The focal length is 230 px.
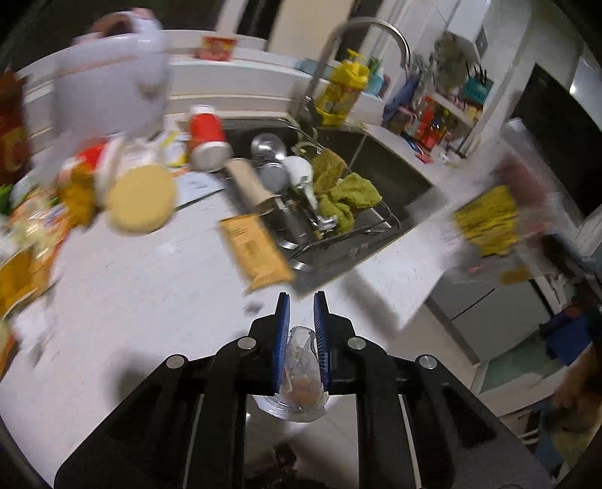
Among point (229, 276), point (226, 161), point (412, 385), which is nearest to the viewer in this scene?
point (412, 385)

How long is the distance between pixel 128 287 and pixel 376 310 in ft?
0.863

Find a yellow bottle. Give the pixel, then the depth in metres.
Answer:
(342, 90), 0.547 metres

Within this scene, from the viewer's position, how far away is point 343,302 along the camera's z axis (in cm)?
24.6

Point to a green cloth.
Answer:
(345,196)

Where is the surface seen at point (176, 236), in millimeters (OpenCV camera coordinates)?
(-136, -10, 224)

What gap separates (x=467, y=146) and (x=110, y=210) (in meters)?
1.679

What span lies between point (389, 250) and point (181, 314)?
11.56 inches

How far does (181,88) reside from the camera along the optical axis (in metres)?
0.387

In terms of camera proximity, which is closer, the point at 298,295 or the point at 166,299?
the point at 166,299

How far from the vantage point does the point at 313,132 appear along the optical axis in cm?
61.1

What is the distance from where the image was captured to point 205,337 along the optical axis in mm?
171

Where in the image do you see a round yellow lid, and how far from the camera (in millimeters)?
(141, 201), 206 millimeters

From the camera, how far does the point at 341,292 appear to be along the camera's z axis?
10.01 inches

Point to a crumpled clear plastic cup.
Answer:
[299,370]

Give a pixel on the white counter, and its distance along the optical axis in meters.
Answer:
[150, 301], 0.169 meters

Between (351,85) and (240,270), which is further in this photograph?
(351,85)

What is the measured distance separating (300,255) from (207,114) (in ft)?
0.806

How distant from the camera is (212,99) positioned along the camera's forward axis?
0.450 meters

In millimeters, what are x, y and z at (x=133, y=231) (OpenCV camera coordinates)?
(-182, -15, 202)

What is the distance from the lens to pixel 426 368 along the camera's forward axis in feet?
0.228

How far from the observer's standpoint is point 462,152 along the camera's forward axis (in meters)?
1.146

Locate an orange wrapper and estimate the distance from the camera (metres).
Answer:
[256, 250], 0.239 metres
